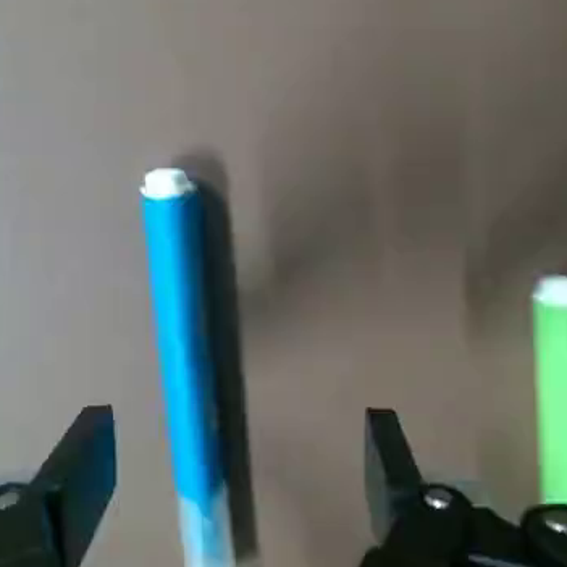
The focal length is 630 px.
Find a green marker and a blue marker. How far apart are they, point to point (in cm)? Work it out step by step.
Green marker: pixel (564, 401), depth ≈ 19.1 cm
Blue marker: pixel (181, 335), depth ≈ 18.0 cm
Offset in the image plane ≈ 11.8 cm
Depth offset = 19.1 - 18.0 = 1.1 cm
Straight-line distance = √(offset in the image plane² + depth offset²) = √(11.8² + 1.1²) = 11.9 cm
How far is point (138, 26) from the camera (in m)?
0.17
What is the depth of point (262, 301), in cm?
19.0
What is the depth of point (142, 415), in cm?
19.3
